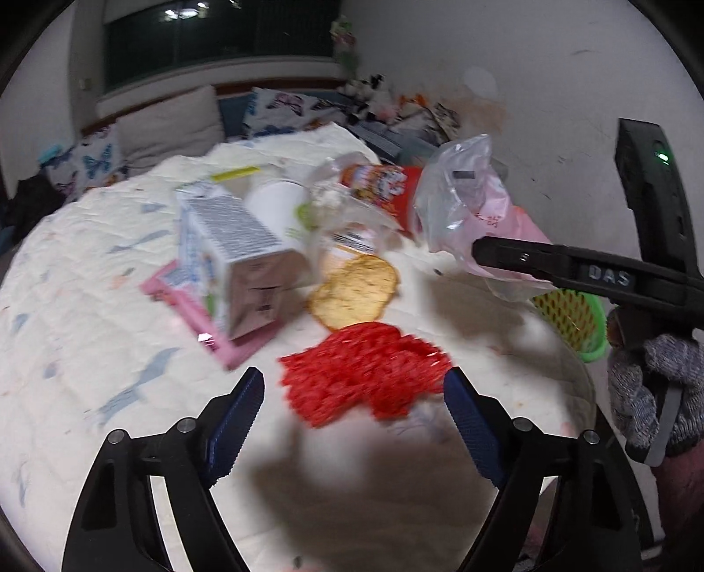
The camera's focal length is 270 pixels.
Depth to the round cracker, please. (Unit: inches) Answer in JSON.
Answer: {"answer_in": 8.4}
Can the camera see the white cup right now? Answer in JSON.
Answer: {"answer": true}
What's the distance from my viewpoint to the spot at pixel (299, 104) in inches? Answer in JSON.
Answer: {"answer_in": 48.4}
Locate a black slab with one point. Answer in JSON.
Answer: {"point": null}
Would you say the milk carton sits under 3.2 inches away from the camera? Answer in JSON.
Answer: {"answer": false}
